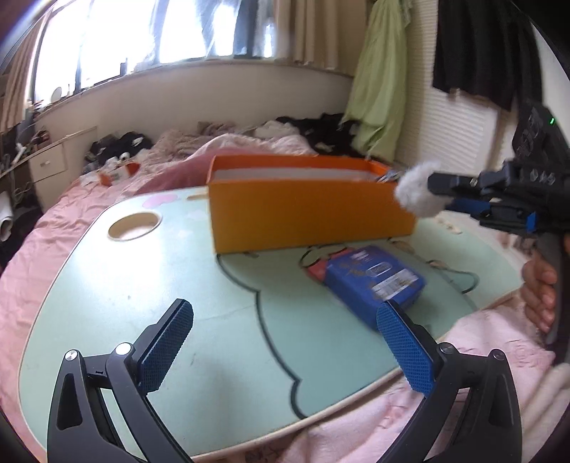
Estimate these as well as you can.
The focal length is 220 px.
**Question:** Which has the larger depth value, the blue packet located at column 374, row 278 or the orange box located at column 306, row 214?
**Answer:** orange box

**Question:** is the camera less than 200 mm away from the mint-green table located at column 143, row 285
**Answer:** yes

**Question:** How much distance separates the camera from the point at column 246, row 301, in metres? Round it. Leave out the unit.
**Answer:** 0.14

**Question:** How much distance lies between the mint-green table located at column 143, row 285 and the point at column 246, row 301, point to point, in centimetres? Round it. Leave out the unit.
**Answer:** 9

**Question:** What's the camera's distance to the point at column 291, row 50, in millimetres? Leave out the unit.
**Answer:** 915

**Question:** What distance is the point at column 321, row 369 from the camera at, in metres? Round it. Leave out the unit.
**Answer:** 0.10

